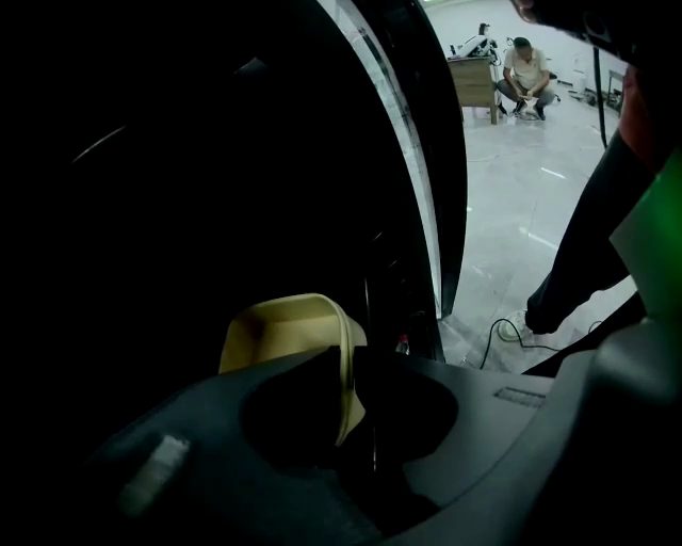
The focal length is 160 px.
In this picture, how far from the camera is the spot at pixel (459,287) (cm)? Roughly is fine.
66
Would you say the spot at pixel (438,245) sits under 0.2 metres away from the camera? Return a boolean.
false
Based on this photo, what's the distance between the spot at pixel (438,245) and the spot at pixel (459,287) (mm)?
582
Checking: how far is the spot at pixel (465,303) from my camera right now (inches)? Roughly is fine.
25
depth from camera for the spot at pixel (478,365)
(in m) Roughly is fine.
0.48
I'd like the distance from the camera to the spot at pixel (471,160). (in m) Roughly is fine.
0.96
